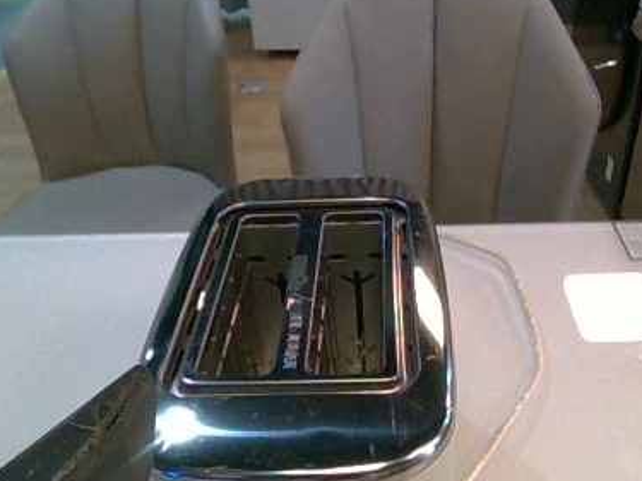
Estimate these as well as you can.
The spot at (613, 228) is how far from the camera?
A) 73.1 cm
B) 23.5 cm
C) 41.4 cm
A) 73.1 cm
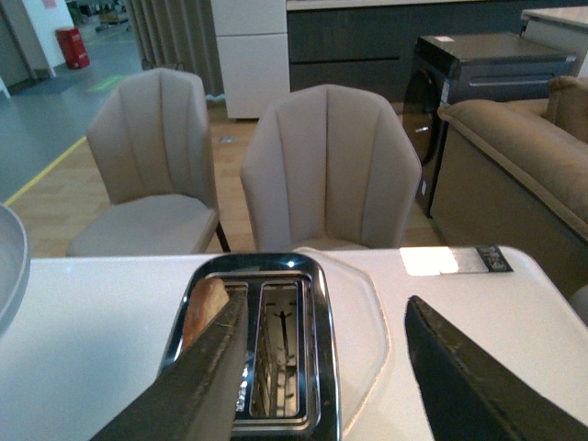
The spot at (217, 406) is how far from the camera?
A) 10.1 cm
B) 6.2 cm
B) 6.2 cm
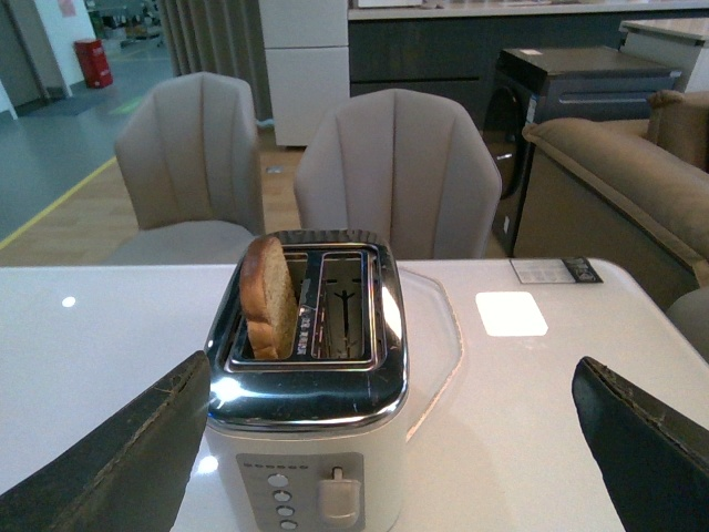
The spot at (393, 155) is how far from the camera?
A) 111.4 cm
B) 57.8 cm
A) 111.4 cm
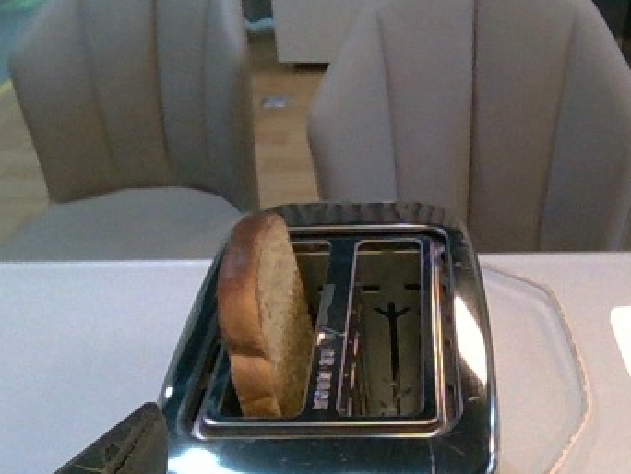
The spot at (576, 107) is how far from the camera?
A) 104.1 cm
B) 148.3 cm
A) 104.1 cm
